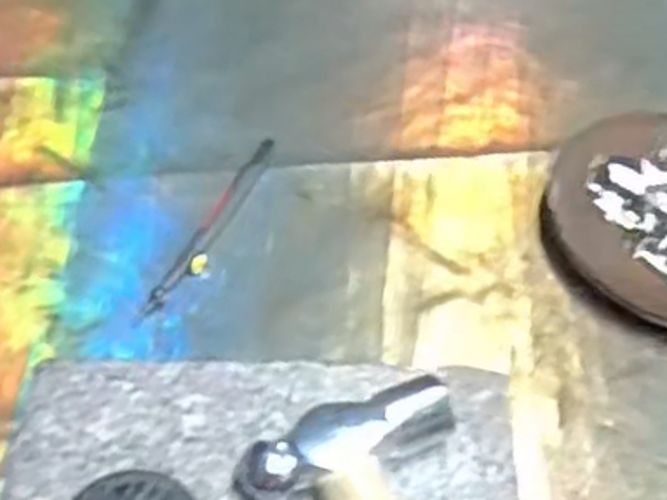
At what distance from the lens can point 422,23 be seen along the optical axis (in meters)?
0.523

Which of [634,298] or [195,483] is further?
[634,298]

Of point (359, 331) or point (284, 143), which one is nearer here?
point (359, 331)

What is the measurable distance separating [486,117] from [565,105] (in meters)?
0.036

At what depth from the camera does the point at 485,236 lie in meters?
0.435

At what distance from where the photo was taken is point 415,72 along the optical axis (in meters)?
0.500

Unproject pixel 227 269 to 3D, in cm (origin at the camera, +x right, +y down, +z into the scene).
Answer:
(-4.3, 0.8, 42.5)

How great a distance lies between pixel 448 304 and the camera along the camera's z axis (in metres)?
0.417

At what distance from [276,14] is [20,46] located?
4.92 inches

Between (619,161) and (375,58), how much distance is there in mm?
125

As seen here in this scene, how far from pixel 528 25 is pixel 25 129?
24.5 centimetres

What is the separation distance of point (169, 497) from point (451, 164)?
0.743 feet

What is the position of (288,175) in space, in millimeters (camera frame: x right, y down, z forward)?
(-19, -32, 455)

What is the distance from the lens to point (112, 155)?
0.460 meters

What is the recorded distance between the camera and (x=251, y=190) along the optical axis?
44.9cm

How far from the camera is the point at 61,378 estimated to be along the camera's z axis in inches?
12.60

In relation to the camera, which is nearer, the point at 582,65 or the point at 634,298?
the point at 634,298

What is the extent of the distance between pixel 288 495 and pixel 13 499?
0.077 meters

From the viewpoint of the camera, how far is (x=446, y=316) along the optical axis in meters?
0.414

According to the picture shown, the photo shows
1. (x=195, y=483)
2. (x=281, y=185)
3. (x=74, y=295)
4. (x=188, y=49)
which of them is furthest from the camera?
(x=188, y=49)

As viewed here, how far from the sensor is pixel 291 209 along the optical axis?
0.445 m

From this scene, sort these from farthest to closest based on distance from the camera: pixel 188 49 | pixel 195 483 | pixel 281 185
1. pixel 188 49
2. pixel 281 185
3. pixel 195 483

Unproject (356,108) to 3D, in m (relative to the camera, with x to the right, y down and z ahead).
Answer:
(0.010, -0.064, 0.485)
